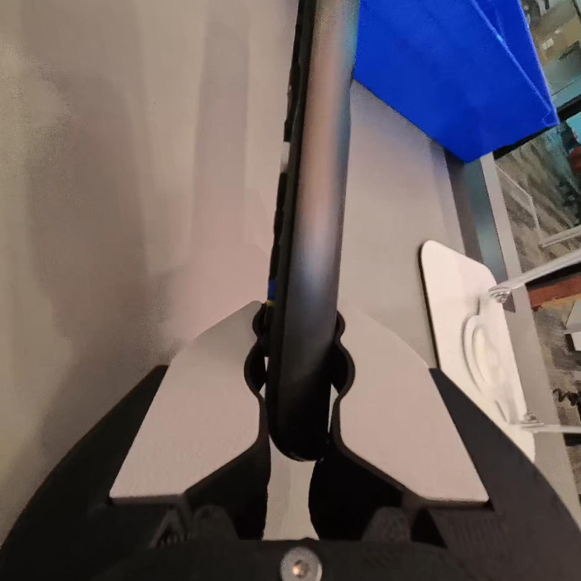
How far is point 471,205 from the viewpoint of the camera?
1.488 ft

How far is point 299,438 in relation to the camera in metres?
0.087

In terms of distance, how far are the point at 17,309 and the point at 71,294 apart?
18 mm

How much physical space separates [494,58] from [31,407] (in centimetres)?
42.2

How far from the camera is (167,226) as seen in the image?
17.7 cm

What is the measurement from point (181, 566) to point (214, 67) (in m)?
0.261

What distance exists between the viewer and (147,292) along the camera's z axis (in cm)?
15.9

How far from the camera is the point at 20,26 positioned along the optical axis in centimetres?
16.8

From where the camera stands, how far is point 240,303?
0.616ft

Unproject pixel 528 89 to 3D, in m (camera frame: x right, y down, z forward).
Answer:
(0.238, -0.195, 0.363)

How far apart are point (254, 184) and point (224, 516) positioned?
0.197 metres

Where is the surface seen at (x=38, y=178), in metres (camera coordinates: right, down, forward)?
(-0.101, -0.043, 0.149)

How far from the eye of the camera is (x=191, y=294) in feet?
0.563

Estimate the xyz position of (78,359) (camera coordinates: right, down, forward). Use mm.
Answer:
(-81, 28, 133)

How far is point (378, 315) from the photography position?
25.9 centimetres

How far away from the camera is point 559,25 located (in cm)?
480.5

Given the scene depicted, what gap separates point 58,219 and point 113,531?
132 millimetres
